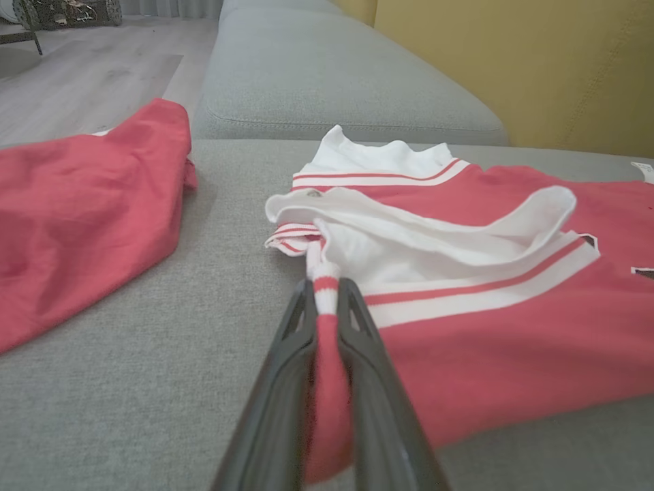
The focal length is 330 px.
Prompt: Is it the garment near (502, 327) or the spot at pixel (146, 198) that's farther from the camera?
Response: The spot at pixel (146, 198)

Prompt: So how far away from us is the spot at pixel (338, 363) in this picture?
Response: 3 in

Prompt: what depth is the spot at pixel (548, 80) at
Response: 23 in

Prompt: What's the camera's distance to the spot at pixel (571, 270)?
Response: 6 in

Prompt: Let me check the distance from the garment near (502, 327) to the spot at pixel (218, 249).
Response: 6 in

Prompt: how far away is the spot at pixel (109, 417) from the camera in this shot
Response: 5 in

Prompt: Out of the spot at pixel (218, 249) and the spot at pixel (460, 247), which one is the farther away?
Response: The spot at pixel (218, 249)

